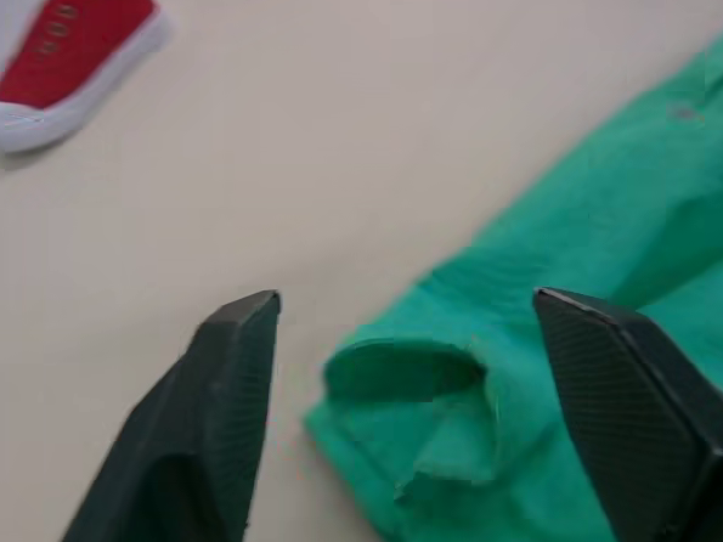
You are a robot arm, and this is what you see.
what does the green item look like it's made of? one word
fabric

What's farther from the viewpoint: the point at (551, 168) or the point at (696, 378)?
the point at (551, 168)

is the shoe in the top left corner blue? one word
no

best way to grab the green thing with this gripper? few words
pinch a raised fold gently

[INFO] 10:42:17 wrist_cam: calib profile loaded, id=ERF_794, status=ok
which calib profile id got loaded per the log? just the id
ERF_794

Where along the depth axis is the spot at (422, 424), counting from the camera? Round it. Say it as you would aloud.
six inches

